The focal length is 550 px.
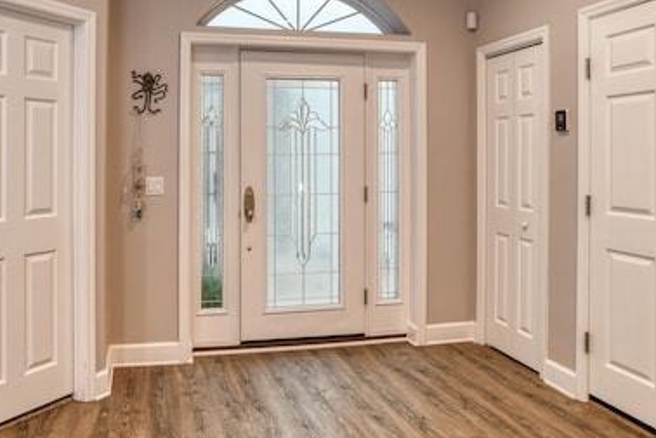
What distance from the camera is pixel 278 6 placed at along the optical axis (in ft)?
11.9

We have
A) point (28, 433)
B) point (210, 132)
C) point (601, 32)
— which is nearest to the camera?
point (28, 433)

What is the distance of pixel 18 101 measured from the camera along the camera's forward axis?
2.42 meters

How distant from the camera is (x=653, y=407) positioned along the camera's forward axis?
2.89m

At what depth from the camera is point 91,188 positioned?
2.75 m

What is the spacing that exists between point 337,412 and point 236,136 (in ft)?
5.77

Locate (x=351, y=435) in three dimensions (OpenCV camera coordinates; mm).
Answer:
(90, 989, 2704)

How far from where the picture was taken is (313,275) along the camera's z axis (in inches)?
153

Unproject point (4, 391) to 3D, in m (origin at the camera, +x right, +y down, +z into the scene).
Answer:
(-1.54, 0.82, 2.52)

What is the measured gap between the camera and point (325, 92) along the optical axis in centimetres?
374

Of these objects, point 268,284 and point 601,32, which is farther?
point 268,284

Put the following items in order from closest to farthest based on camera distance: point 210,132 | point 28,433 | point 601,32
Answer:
point 28,433 → point 601,32 → point 210,132

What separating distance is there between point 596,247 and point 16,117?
3017mm

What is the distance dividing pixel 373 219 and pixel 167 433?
1996 millimetres

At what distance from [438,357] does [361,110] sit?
1.70m

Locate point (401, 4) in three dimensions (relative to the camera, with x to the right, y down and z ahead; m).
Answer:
(0.50, -1.48, 3.74)

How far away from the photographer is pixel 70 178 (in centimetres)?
272

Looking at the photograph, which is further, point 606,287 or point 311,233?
point 311,233

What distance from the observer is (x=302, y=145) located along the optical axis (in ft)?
12.2

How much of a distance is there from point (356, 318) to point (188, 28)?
2282 mm

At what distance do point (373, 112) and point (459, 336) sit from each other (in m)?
1.68

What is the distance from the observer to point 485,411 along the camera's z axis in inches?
120
